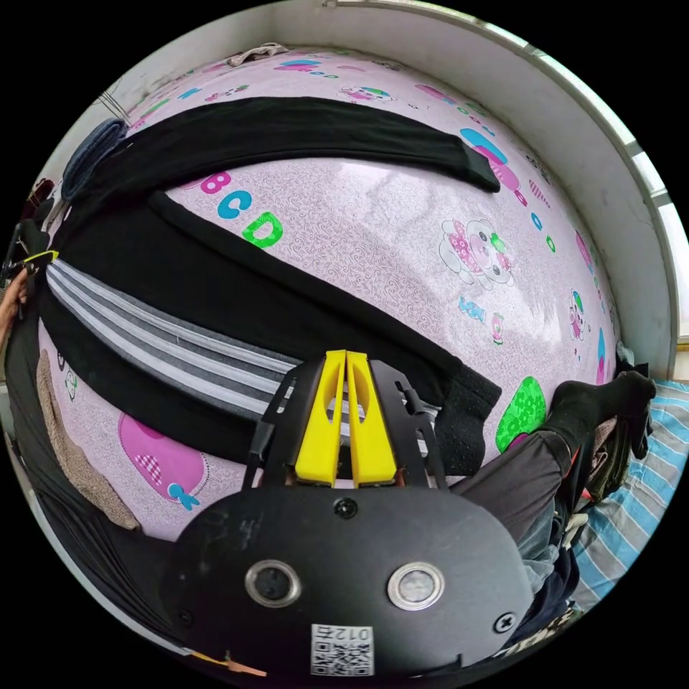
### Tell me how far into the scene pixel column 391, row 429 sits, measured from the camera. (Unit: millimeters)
73

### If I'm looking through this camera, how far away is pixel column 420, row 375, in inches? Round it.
8

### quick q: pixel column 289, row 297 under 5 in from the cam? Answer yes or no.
No

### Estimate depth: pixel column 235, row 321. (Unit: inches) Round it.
7

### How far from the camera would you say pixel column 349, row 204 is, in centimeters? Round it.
21

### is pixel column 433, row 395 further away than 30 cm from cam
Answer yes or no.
No

